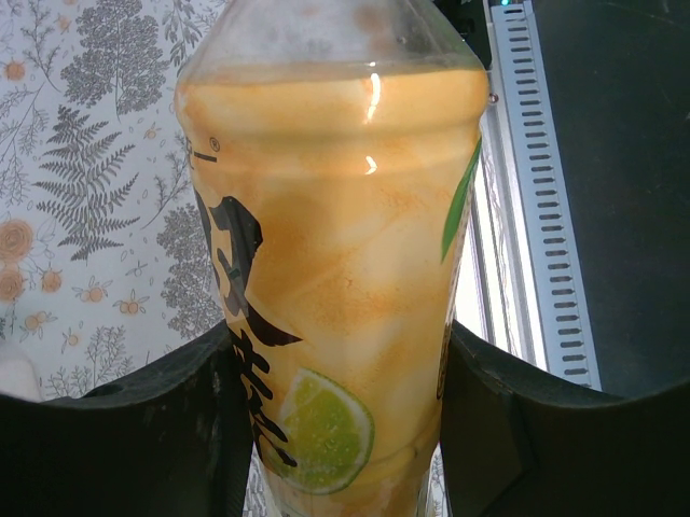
Find the depth of the spot at column 386, row 247. Answer in inches. Just the number.
2.7

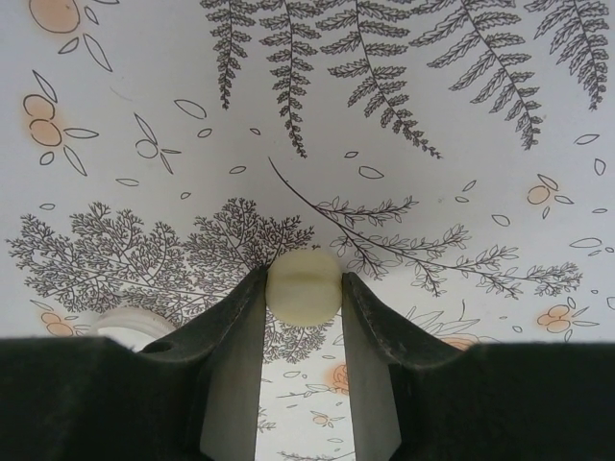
Find the depth of the spot at column 205, row 428. Answer in inches. Just the number.
2.2

